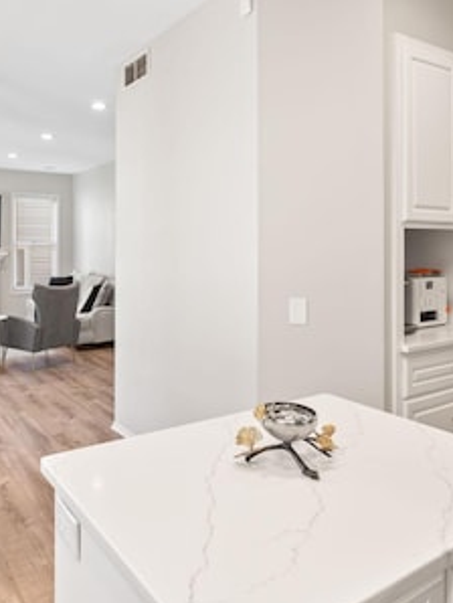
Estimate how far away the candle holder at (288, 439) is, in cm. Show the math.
Edge pixels: (235, 440), (334, 441)
Real size ~ 25.0 cm
Size in the image = sqrt((334 - 235)**2 + (441 - 440)**2) = 99 px
Focal length ~ 540 px
Distance from the camera = focal length * real size / size in the image = 540 * 25.0 / 99 = 136.4 cm
